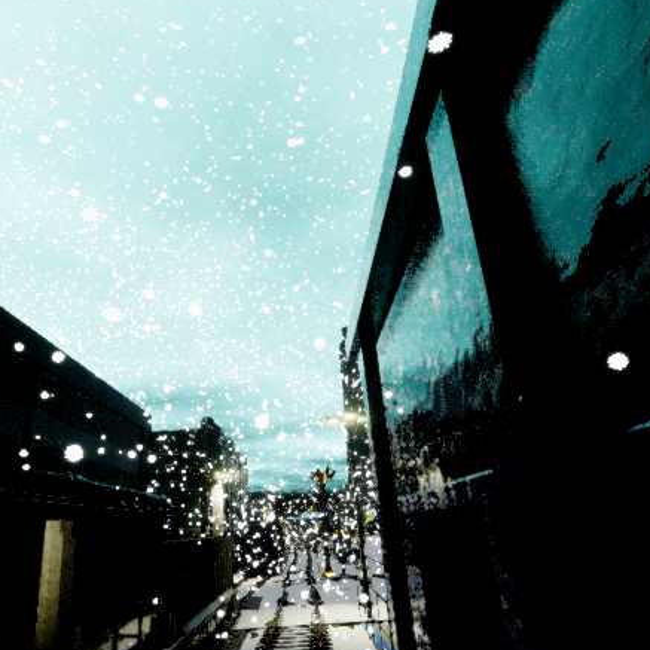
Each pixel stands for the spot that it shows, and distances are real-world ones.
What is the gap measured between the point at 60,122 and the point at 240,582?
40.7 meters

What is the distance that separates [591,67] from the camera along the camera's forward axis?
4610mm

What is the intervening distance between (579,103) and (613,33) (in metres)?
0.58

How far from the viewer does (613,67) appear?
4325mm

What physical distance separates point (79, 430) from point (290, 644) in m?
11.9

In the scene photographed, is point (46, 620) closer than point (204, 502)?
Yes

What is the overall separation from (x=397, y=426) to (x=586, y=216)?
31.4ft

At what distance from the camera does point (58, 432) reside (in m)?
16.3

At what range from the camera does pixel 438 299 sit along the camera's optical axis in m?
9.27

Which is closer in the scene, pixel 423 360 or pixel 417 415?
pixel 423 360

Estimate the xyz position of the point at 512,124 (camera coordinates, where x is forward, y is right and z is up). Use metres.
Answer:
(6.10, 2.20, 2.36)

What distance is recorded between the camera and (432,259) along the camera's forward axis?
31.3 feet

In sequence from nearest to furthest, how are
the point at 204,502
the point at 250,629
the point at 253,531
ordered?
the point at 250,629 → the point at 204,502 → the point at 253,531

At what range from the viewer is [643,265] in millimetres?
4026

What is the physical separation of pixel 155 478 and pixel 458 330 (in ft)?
152

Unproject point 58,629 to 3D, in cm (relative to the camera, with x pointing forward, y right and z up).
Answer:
(1010, -622, -714)

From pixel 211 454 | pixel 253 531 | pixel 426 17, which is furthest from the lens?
pixel 211 454

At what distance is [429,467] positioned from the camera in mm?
10143

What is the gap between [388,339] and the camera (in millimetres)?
14041

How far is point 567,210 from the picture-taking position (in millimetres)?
5027

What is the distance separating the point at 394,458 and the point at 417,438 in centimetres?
306

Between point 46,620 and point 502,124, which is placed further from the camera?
point 46,620

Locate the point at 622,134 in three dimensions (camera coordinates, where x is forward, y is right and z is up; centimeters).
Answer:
(423, 240, 152)
